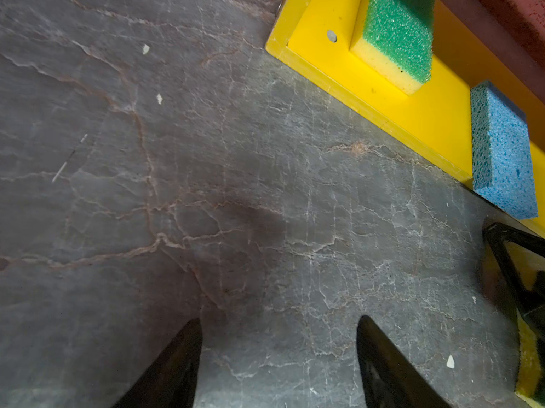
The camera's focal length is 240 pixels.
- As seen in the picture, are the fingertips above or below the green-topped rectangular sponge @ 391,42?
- below
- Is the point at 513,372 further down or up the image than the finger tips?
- down
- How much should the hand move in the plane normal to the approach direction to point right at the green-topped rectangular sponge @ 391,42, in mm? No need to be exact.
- 88 mm to the right and 103 mm up
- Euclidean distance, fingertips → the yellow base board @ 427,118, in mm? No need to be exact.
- 217 mm
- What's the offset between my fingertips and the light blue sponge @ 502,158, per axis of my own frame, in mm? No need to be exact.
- 216 mm to the right, 14 mm up and 155 mm forward
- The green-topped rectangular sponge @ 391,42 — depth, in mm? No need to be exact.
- 183 mm
